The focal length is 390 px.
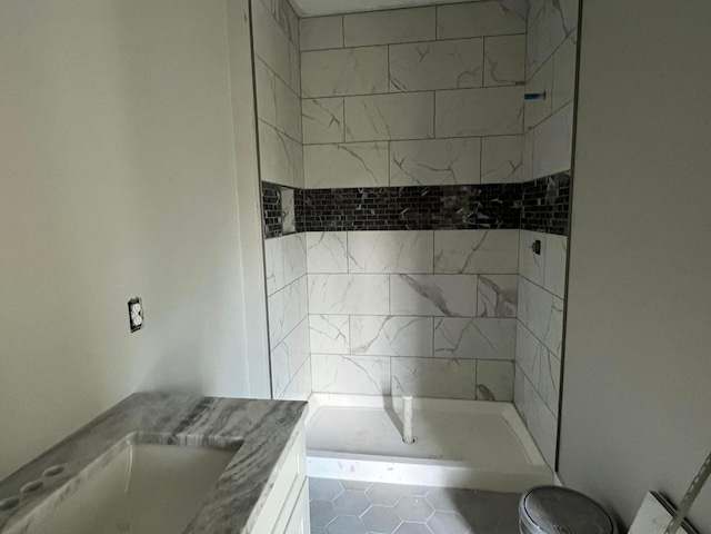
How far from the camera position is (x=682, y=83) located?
993 mm

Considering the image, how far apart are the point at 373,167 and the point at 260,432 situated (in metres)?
1.92

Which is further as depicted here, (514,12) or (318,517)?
(514,12)

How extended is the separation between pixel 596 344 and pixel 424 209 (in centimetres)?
132

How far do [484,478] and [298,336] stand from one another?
1.29 m

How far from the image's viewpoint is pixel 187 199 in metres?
1.41

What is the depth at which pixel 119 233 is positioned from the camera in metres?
1.07

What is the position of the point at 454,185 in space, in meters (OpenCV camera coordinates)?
(0.62, -0.51, 2.46)

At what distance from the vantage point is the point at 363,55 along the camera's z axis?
2443 mm

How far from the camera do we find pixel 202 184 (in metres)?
1.52

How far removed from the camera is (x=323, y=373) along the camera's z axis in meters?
2.75

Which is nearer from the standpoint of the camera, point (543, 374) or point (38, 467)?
point (38, 467)

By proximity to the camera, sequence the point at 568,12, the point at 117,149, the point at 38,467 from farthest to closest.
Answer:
the point at 568,12
the point at 117,149
the point at 38,467

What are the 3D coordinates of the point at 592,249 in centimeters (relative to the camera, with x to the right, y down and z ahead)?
(89, -6, 147)

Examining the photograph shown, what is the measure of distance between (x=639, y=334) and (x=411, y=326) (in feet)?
5.02

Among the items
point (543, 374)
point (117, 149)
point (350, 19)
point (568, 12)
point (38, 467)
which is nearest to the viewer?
point (38, 467)

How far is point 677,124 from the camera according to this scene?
3.33 ft

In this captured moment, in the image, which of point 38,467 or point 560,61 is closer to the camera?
point 38,467

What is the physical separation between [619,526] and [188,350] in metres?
1.59

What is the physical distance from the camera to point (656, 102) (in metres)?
1.10

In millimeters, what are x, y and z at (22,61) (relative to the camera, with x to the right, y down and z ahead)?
(-679, -418, 801)

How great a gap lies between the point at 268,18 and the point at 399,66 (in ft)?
2.77

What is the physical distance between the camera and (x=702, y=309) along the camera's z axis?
0.94 meters
